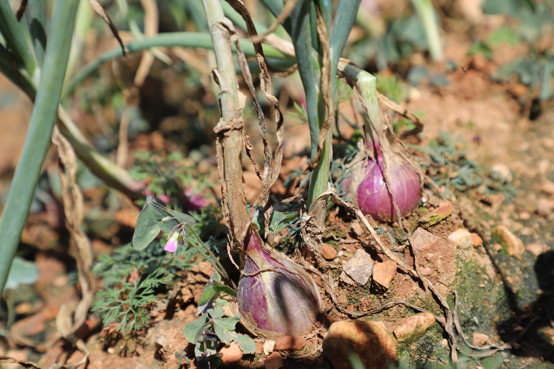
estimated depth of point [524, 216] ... 402mm
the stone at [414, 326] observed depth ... 298mm
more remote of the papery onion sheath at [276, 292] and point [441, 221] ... Point [441, 221]
